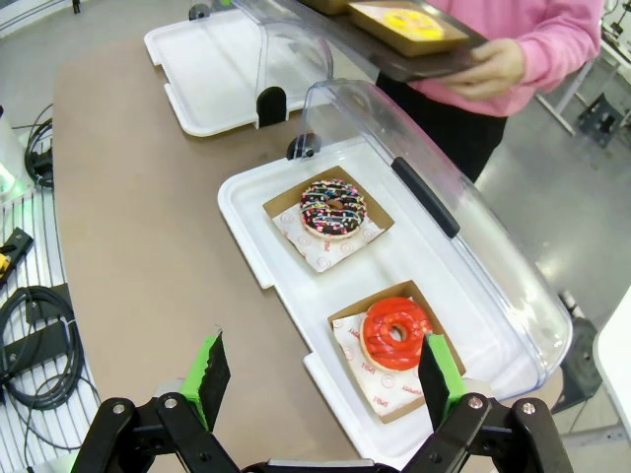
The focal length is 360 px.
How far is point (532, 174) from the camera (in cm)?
204.6
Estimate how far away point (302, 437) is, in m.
0.374
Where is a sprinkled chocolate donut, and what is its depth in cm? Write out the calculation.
Pixel: (331, 204)
Edges: (301, 209), (366, 209)
Span in pixels = 366 - 301 = 65 px
Physical span ≈ 9.1 cm
Distance = focal length * physical span / span in pixels = 360 * 9.1 / 65 = 50.4 cm
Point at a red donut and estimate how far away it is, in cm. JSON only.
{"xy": [390, 315], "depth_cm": 41.9}
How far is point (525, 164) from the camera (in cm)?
209.0
